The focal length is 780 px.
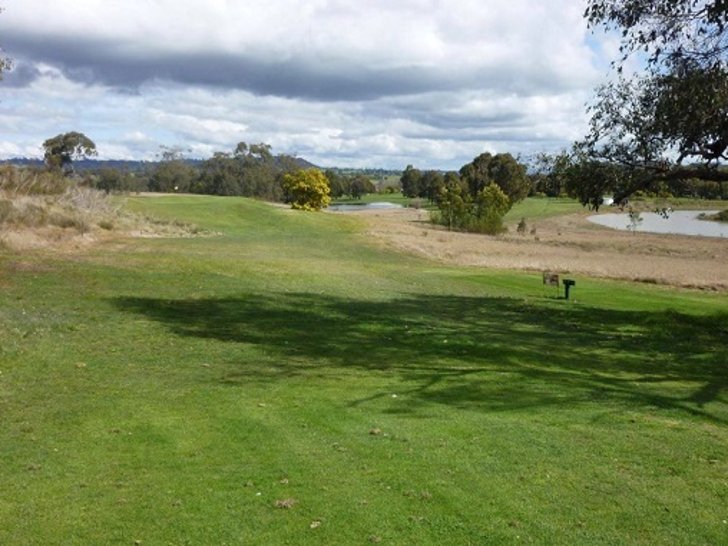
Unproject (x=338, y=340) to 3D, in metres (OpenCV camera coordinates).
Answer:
(-0.56, 1.51, 17.45)

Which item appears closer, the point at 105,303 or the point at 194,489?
the point at 194,489

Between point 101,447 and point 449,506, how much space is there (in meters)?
4.15

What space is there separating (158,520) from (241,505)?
74 centimetres

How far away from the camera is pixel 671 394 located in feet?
41.8

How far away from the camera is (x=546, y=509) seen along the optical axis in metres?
6.94

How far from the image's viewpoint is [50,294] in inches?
845

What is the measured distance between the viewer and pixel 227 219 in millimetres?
72946

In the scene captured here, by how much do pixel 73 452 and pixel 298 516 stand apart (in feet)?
10.6

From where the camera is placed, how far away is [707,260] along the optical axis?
57048 millimetres

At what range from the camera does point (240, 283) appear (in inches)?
1079

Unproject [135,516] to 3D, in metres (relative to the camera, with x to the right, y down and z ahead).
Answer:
(-1.99, 2.12, 6.74)

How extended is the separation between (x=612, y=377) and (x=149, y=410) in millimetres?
8349

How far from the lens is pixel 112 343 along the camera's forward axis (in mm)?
15851

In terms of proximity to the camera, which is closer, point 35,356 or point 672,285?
point 35,356

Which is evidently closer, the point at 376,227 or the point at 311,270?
the point at 311,270

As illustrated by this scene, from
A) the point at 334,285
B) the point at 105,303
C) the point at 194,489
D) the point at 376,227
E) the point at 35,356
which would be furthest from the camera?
the point at 376,227

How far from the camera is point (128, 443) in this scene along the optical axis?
896 cm

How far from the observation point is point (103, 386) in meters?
12.1

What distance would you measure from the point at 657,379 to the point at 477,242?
4726 cm

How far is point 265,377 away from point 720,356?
1057 centimetres

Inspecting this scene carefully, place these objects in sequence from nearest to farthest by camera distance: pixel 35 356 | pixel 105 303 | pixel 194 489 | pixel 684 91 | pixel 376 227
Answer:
pixel 194 489
pixel 35 356
pixel 684 91
pixel 105 303
pixel 376 227

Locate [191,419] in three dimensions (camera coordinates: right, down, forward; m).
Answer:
(-2.24, 1.90, 10.07)
